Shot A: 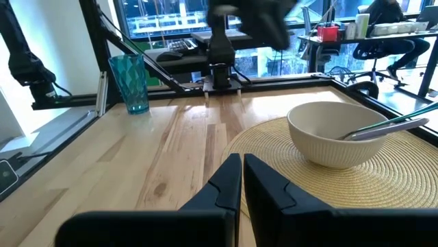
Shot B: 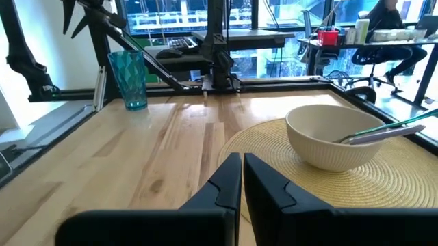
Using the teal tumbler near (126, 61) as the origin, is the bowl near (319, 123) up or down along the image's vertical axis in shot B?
Down.
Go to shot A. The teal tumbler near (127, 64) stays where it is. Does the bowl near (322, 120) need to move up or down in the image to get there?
Up.
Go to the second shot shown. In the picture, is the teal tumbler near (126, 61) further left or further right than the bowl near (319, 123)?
Left.
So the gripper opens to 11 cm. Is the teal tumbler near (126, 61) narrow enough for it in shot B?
Yes.
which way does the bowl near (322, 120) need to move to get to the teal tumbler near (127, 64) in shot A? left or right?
Left.
